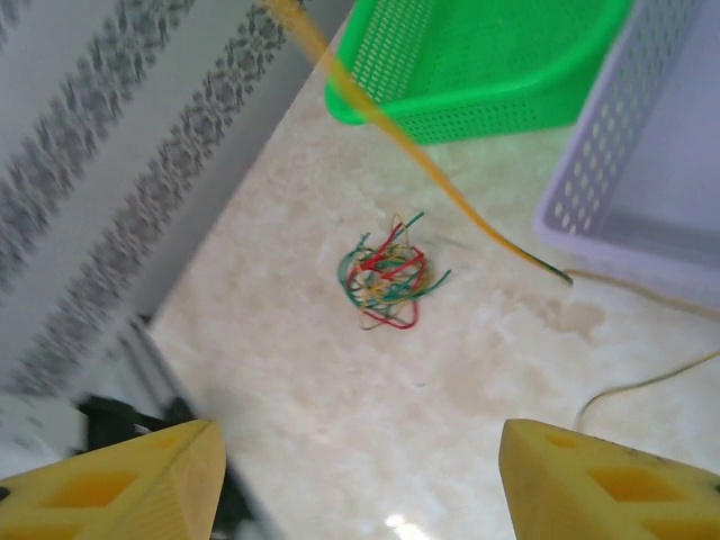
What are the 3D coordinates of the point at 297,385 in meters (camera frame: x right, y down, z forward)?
(-0.062, 0.109, 0.438)

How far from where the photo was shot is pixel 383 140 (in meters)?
0.508

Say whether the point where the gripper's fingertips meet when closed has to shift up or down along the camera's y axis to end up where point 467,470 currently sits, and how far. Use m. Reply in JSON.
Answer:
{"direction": "down", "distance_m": 0.104}

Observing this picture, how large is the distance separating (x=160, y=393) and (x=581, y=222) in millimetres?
529

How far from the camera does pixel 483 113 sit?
35.9 cm

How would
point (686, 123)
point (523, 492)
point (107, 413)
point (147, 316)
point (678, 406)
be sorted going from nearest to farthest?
point (523, 492), point (678, 406), point (686, 123), point (107, 413), point (147, 316)

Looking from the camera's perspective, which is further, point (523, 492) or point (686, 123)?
point (686, 123)

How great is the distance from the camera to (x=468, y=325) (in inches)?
13.97

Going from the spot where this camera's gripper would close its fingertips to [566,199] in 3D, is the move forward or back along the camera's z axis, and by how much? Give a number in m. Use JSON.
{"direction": "forward", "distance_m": 0.186}

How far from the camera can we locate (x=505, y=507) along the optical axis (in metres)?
0.288

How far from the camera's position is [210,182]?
700mm

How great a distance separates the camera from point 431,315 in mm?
379

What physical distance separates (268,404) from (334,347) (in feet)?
0.314

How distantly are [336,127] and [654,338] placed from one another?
433 mm

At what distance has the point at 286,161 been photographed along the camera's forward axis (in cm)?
61.3

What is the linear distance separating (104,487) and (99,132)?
0.634 m

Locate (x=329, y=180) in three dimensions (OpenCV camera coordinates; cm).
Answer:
(-3.8, -11.4, 53.8)

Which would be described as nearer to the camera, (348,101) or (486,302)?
(486,302)

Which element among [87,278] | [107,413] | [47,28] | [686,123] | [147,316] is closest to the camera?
[686,123]

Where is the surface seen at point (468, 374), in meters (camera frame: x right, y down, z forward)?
(0.083, 0.076, 0.339)

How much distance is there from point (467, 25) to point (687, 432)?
44.8 centimetres

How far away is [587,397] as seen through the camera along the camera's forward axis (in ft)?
0.936

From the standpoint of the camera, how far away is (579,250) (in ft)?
0.797

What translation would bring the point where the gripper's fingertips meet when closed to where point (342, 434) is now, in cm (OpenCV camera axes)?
(-1.6, 10.4, 29.1)

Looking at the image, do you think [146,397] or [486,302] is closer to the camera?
[486,302]

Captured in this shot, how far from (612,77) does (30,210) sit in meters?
0.651

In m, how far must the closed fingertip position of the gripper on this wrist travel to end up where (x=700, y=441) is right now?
0.249
